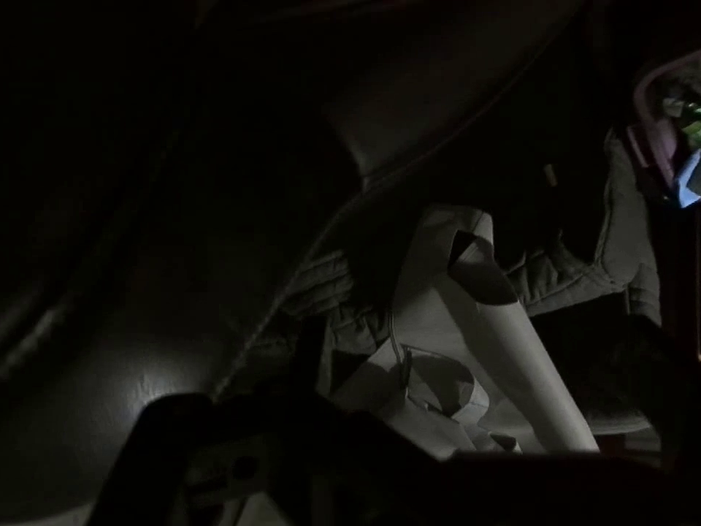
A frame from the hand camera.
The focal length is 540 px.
the point at (400, 385) z-depth (cm): 113.9
distance from the point at (388, 331) to the point at (400, 385) (cm): 13.5
true distance the point at (472, 172) to the point at (410, 194) (cm): 12.5
the point at (528, 191) camera depth (cm): 95.6
